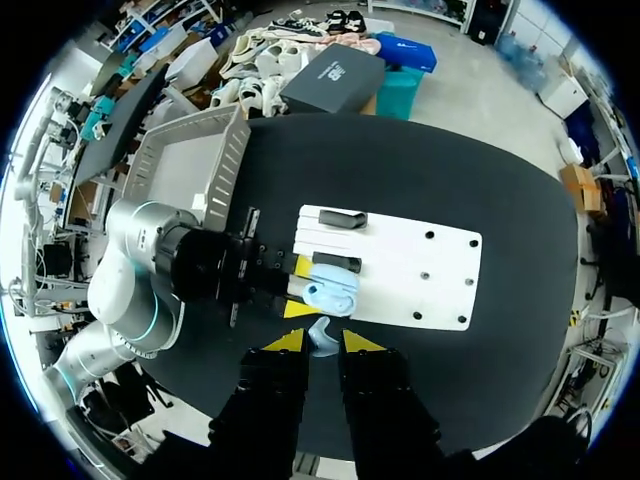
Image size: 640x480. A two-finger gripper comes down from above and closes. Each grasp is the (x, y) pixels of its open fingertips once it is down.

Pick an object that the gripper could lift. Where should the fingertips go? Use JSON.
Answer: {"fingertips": [[341, 235], [345, 208]]}

